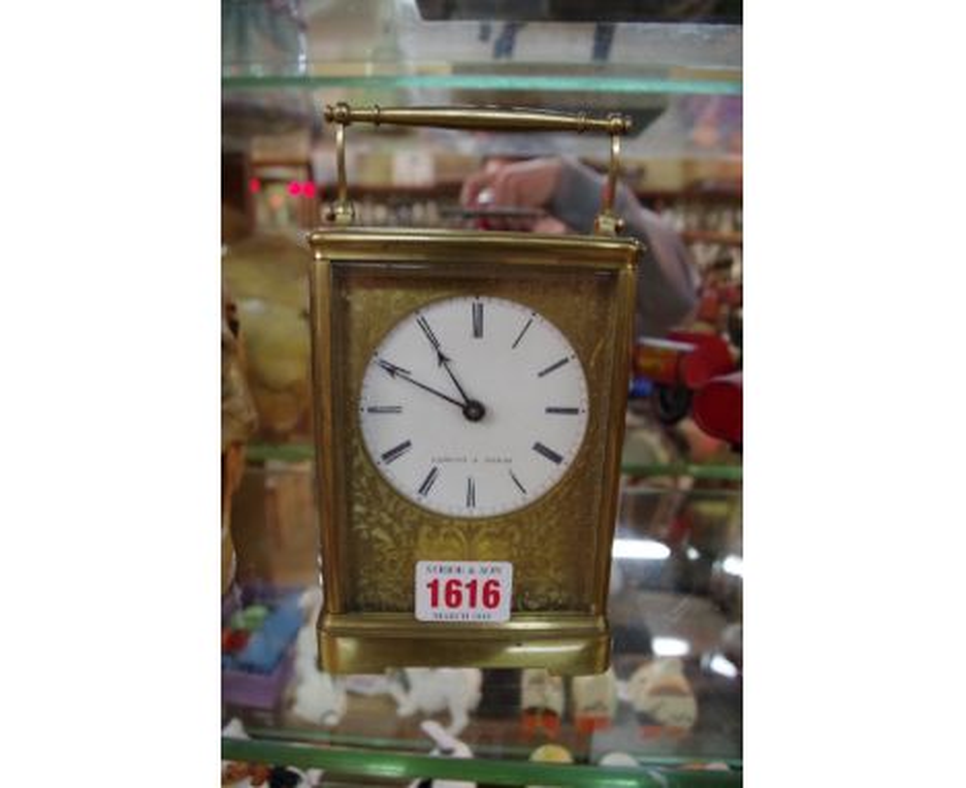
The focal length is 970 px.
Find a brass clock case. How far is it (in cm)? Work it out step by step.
Position in the image: (422, 535)
Endpoints: (463, 663), (471, 234)
Span in pixels = √((471 - 463)² + (663 - 234)²) = 429 px
Real span ≈ 13.0 cm
Depth = focal length × real span / span in pixels = 970 × 13.0 / 429 = 29.4 cm
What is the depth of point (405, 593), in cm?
29.8
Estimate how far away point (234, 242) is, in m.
0.372
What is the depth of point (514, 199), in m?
0.390
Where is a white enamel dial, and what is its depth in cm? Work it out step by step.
Position in the image: (473, 407)
Endpoints: (362, 432), (585, 380)
Span in pixels = √((585 - 362)² + (432 - 380)²) = 229 px
Real span ≈ 6.8 cm
Depth = focal length × real span / span in pixels = 970 × 6.8 / 229 = 28.8 cm
